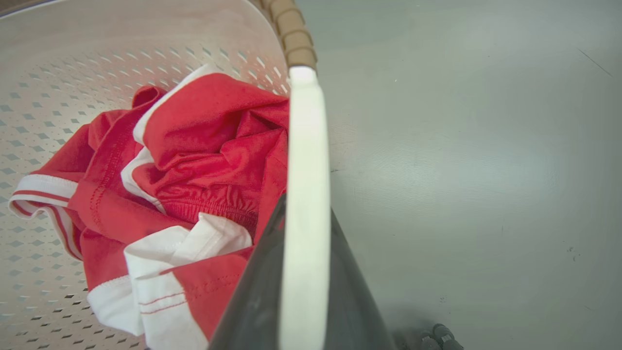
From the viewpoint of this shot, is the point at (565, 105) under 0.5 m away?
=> Yes
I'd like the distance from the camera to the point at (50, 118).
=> 0.20 m
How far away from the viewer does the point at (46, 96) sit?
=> 0.19 m
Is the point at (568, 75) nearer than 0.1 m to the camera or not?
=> No
